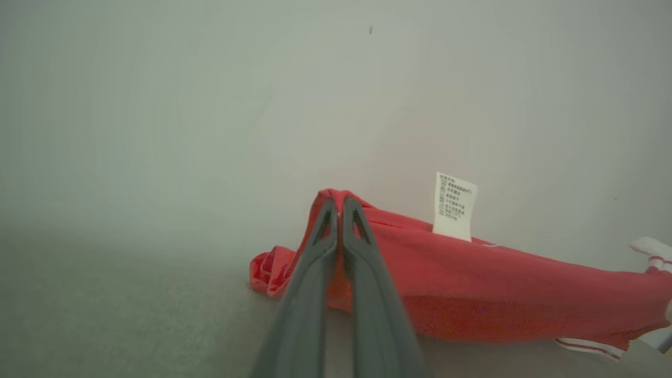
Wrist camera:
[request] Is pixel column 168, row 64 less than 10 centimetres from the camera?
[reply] Nope
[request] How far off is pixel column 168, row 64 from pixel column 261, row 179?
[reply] 14.8 centimetres
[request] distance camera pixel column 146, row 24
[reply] 22.9 centimetres
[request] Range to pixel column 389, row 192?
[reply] 35.0 centimetres
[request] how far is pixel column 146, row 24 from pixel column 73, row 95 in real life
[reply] 10.2 centimetres
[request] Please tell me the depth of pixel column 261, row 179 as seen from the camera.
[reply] 30.5 centimetres
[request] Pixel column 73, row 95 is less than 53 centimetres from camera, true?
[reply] Yep
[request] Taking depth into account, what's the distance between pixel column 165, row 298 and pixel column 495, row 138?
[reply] 42.4 centimetres
